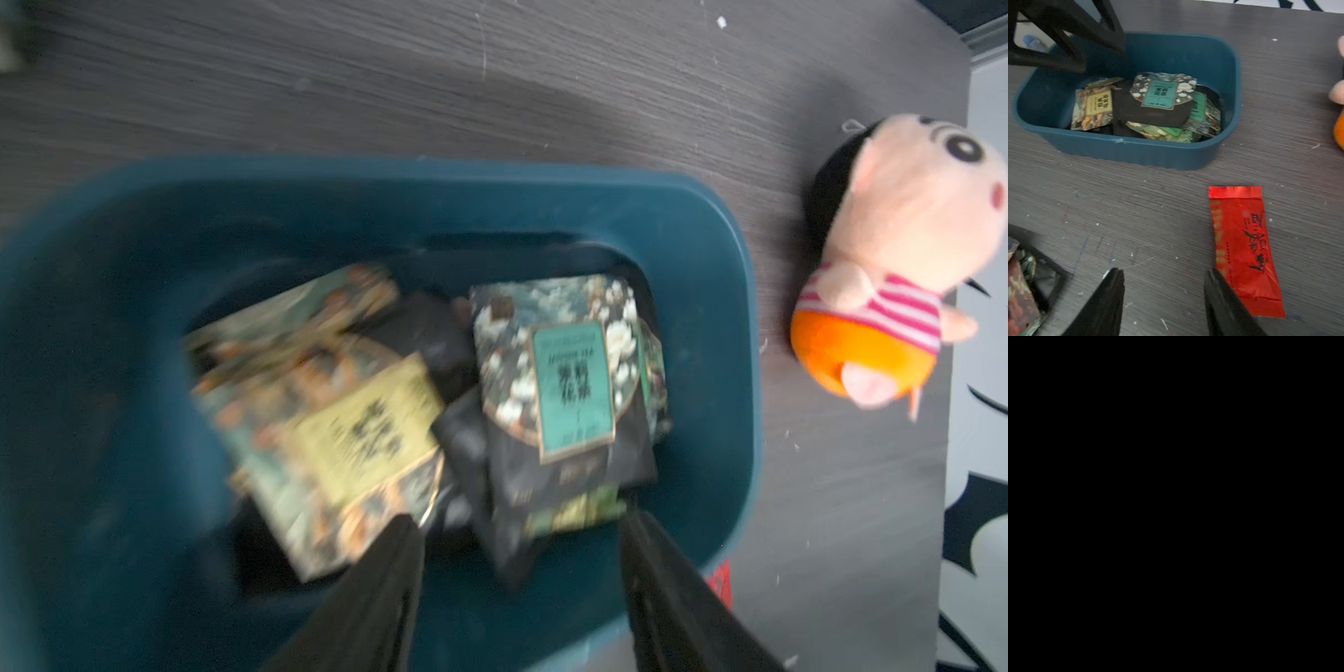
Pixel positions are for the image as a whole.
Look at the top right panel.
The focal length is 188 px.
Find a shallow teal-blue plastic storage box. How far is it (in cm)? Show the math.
Position in the image: (1129, 154)
Edges: (1021, 88), (1241, 106)
Apparent span = sqrt((1241 - 1021)^2 + (106 - 88)^2) = 221 px
Real span: about 24.1 cm
Distance = focal length * real span / apparent span = 188 * 24.1 / 221 = 20.5 cm
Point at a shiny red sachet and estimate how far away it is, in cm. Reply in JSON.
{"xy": [1242, 247], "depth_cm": 17.3}
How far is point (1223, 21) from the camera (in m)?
0.371
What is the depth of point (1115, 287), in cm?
7.2
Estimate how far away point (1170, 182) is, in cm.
22.0
